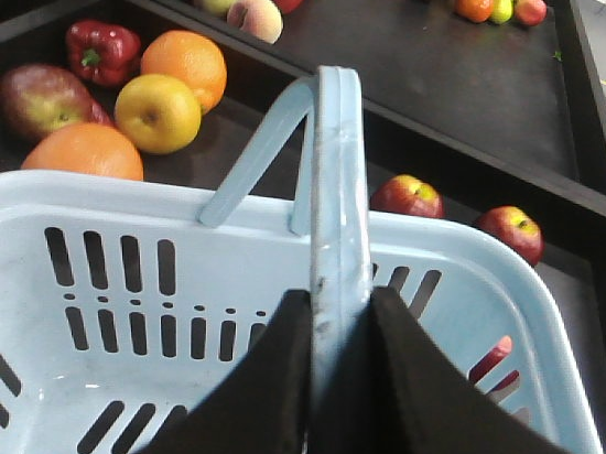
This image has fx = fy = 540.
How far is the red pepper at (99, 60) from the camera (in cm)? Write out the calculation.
Real size ≈ 6.6 cm
Endpoints: (95, 83), (107, 25)
Apparent size = √((107 - 95)² + (83 - 25)²) = 59 px
Depth = focal length · real size / apparent size = 540 · 6.6 / 59 = 60.4 cm
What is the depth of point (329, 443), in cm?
9.4
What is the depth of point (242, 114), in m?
0.691
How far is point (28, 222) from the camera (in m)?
0.247
